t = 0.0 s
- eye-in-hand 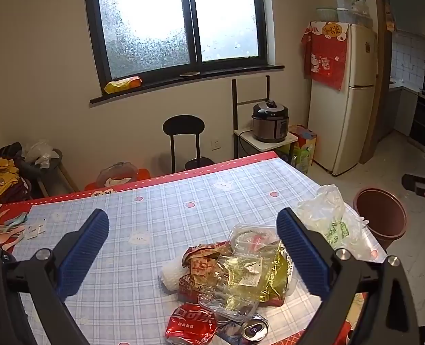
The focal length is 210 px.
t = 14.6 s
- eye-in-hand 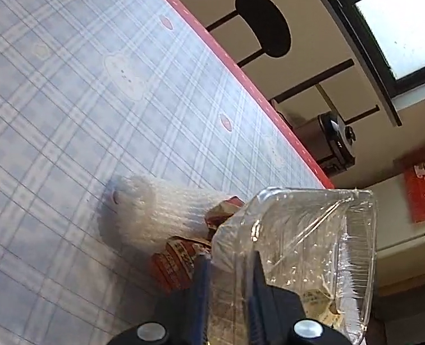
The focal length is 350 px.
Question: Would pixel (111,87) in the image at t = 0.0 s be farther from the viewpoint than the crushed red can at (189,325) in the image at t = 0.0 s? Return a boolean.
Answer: true

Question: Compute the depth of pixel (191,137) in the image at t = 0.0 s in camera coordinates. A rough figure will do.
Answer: 1647 millimeters

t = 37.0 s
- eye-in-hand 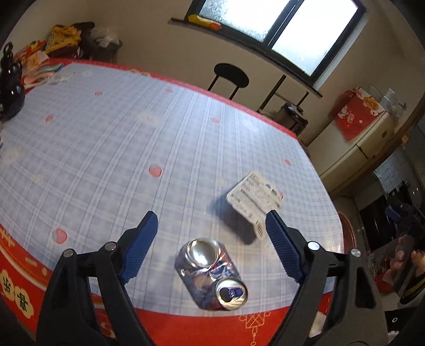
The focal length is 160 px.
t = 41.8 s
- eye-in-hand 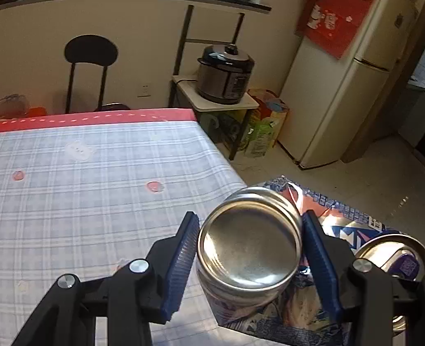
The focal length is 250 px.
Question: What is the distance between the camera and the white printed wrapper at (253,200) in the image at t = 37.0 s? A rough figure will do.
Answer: 309 millimeters

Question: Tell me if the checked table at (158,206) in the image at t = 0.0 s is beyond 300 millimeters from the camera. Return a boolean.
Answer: true

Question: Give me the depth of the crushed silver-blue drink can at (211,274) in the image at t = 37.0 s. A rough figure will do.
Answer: 210 millimeters

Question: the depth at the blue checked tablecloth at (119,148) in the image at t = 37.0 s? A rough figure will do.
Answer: 280 millimeters

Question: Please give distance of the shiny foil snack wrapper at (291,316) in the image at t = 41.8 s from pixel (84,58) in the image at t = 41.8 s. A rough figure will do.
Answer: 1055 millimeters

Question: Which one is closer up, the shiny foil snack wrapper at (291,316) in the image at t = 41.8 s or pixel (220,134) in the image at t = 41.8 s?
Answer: the shiny foil snack wrapper at (291,316) in the image at t = 41.8 s

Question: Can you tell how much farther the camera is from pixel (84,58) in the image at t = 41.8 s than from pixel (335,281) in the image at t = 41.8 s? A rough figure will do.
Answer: 778 millimeters

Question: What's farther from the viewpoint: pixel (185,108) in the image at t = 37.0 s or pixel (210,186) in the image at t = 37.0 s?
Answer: pixel (185,108) in the image at t = 37.0 s

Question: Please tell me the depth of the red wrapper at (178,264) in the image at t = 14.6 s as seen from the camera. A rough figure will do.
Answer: 259 millimeters

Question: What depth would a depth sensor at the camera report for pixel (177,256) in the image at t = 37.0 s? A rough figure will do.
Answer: 218 millimeters

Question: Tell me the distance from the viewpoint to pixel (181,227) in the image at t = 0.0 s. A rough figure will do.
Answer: 582 millimeters

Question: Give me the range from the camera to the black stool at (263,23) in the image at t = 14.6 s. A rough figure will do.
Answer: 1034 millimeters

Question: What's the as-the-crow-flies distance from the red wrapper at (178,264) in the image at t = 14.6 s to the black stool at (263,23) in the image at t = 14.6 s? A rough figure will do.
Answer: 969 millimeters

